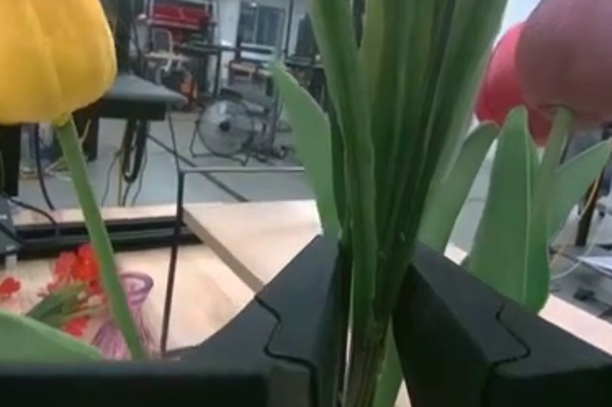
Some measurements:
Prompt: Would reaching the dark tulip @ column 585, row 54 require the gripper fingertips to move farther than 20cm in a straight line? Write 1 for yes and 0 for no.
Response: 0

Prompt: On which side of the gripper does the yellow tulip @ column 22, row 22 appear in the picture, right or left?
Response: left

